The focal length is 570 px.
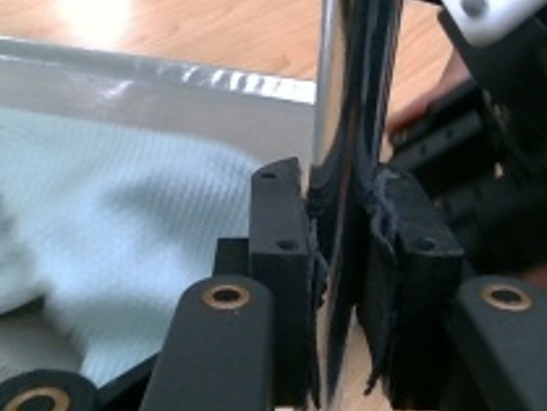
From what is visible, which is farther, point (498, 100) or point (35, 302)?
point (35, 302)

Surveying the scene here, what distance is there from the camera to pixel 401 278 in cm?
7.9

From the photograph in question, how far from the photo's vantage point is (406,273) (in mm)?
78

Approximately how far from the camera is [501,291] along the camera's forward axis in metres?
0.075

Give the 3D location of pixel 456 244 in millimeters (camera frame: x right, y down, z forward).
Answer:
(25, 5, 79)

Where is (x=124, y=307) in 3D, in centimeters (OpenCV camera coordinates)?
(-5.1, 3.5, 19.2)

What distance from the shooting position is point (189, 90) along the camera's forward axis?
0.362 metres

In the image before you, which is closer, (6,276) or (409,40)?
(6,276)

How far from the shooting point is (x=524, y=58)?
13.5 cm

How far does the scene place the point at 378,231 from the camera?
0.293ft

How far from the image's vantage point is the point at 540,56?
131 millimetres

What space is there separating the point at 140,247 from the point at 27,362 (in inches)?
2.15

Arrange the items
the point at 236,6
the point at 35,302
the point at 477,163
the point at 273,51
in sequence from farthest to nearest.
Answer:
the point at 236,6, the point at 273,51, the point at 35,302, the point at 477,163

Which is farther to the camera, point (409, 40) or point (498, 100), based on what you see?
point (409, 40)

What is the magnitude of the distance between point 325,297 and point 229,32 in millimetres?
379

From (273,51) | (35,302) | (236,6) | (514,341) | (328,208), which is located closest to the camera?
(514,341)

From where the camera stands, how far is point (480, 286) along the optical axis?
7.5 cm

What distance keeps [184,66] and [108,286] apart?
0.229m

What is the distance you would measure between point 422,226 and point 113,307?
0.136 metres

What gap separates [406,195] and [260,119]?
0.819ft

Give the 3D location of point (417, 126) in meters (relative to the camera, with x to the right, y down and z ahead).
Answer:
(0.052, -0.028, 0.204)

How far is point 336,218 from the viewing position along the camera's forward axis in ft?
0.305

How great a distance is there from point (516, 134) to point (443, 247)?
0.096 meters
